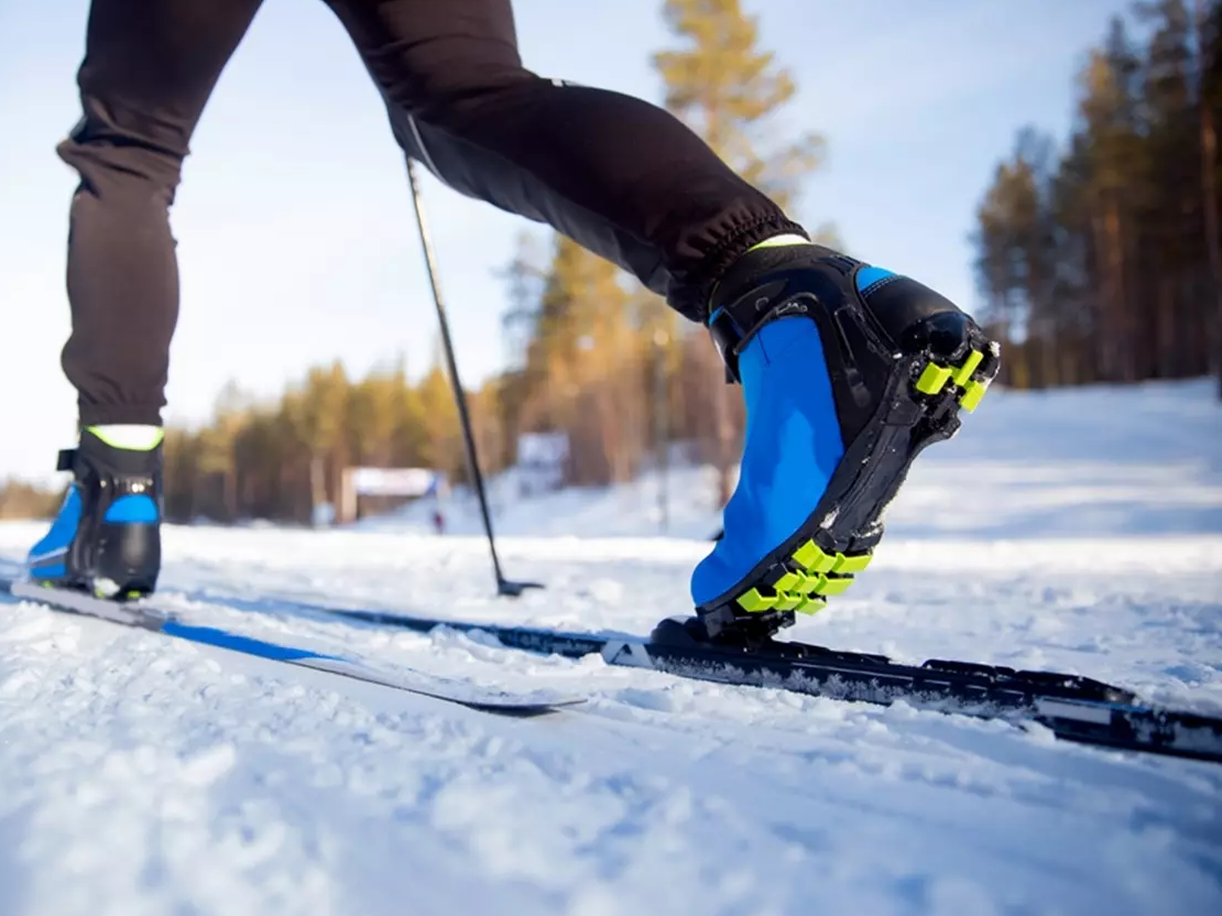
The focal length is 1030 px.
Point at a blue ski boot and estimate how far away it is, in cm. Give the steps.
Pixel: (822, 425)
Endpoints: (742, 644), (883, 270)
Size in the image = √((883 - 742)² + (644 - 270)²) = 400 px
True size ≈ 28.0 cm
Distance = focal length × true size / size in the image = 1030 × 28.0 / 400 = 72.1 cm
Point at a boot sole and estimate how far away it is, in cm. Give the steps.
Pixel: (862, 491)
Endpoints: (718, 634), (984, 338)
Size in the image = √((984 - 718)² + (634 - 338)²) = 398 px
True size ≈ 27.4 cm
Distance = focal length × true size / size in the image = 1030 × 27.4 / 398 = 70.9 cm
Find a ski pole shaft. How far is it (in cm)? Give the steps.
Pixel: (457, 389)
Endpoints: (406, 155), (505, 592)
Size in the image = √((505 - 406)² + (592 - 155)²) = 448 px
True size ≈ 62.7 cm
Distance = focal length × true size / size in the image = 1030 × 62.7 / 448 = 144.2 cm
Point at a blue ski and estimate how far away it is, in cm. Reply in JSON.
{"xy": [254, 644], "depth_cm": 84.8}
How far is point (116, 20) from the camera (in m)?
1.028
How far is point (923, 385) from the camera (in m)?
0.682
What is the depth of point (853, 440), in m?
0.705
